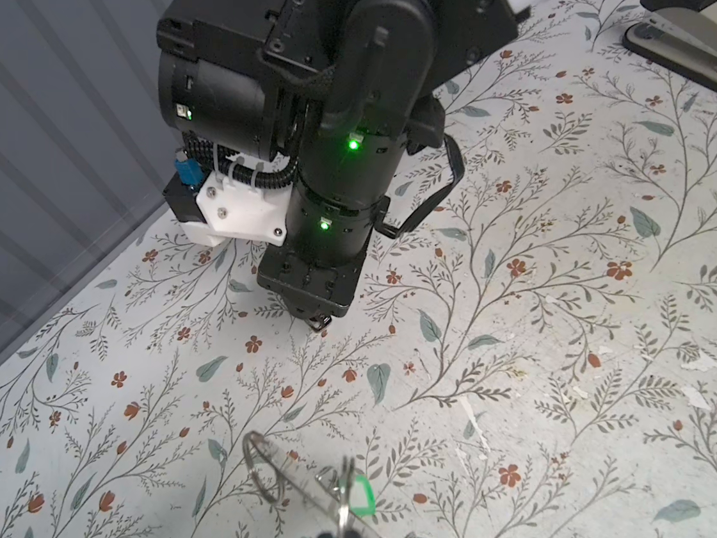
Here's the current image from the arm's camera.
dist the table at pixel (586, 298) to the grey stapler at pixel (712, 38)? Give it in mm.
271 mm
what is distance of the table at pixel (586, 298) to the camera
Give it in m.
0.350 m
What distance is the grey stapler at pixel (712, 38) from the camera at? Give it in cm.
43.0 cm
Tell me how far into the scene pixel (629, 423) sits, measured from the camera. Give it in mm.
292 mm
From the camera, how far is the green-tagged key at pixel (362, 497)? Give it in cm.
29.8 cm
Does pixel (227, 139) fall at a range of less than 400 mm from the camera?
Yes
